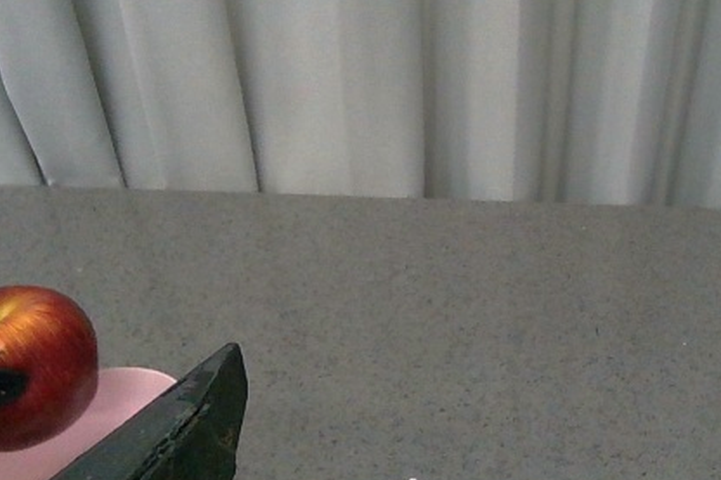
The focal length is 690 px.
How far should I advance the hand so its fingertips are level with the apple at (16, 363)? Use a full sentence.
Only counting the approach direction, the apple at (16, 363) is forward of the fingertip plane by 0.141 m.
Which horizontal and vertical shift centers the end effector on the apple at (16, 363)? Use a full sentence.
The gripper is lined up with the apple at (16, 363) once it moves 0.195 m to the left and 0.133 m down.
